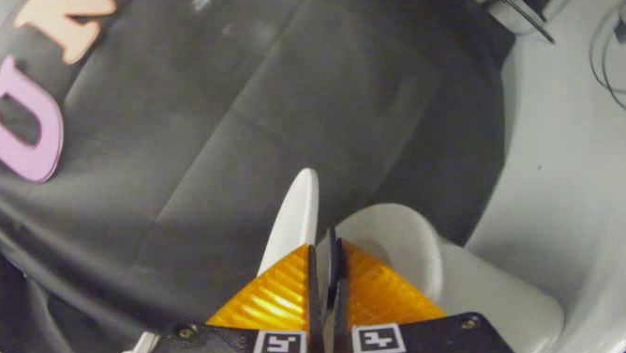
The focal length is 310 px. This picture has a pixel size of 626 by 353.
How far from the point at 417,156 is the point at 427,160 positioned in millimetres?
32

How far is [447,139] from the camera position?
695 mm

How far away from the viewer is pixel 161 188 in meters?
0.622

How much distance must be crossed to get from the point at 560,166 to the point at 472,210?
28.5 centimetres

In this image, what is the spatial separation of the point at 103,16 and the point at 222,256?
713mm

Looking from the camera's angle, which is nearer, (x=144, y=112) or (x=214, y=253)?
(x=144, y=112)

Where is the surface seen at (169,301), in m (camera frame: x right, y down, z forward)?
(-0.366, 0.388, 0.676)

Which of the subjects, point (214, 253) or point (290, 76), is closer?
point (290, 76)

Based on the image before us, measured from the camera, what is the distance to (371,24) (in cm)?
60.8

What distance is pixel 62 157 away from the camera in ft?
1.866

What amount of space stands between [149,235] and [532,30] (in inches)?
48.18

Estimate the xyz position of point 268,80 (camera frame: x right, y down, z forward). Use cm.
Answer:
(-9.4, -22.7, 60.5)

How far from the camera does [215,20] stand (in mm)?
563

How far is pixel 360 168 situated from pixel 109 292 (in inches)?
29.82

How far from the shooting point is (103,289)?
0.631 meters

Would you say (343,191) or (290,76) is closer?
(290,76)

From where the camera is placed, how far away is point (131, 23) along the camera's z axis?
530mm

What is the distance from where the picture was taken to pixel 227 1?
556 millimetres

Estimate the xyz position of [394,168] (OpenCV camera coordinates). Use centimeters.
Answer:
(18.4, -1.7, 68.4)

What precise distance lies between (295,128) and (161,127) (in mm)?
292

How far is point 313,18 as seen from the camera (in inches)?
23.11
